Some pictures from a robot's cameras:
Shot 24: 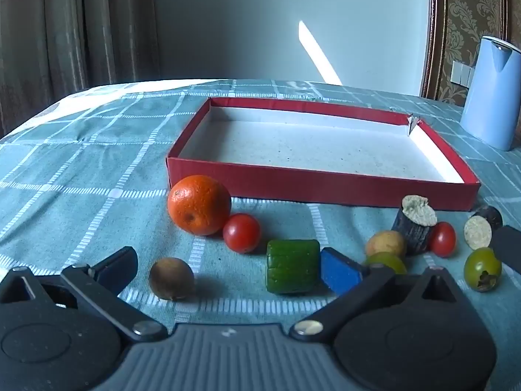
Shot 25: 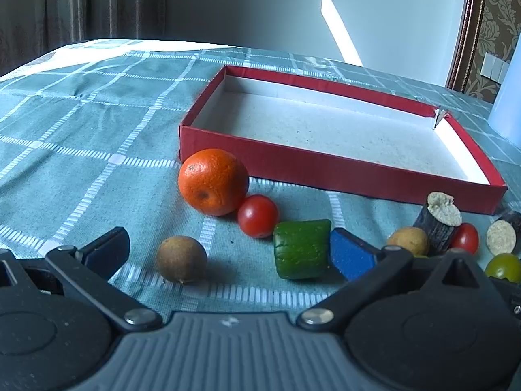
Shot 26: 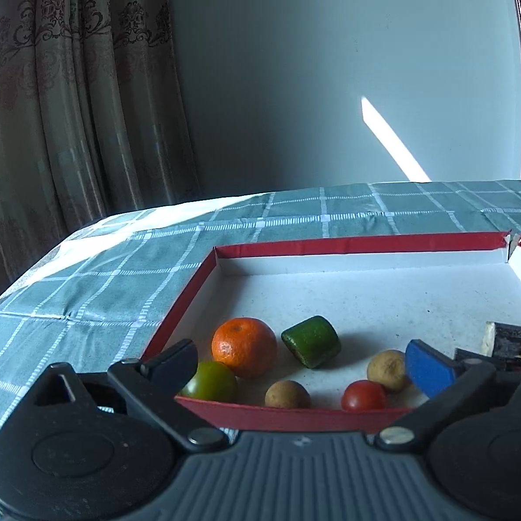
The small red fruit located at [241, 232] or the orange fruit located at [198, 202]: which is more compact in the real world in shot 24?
The small red fruit

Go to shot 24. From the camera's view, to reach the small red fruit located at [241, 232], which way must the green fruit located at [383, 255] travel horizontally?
Left

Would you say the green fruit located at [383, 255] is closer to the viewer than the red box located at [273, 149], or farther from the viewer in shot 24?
Closer

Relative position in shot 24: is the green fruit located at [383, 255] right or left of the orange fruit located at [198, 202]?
Right

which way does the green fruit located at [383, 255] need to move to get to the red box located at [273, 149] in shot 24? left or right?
Left

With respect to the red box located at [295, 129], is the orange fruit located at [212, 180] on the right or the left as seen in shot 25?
Left

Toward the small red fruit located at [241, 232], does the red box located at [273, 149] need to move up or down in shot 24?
Down

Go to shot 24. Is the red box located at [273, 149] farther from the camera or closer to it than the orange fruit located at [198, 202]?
Farther

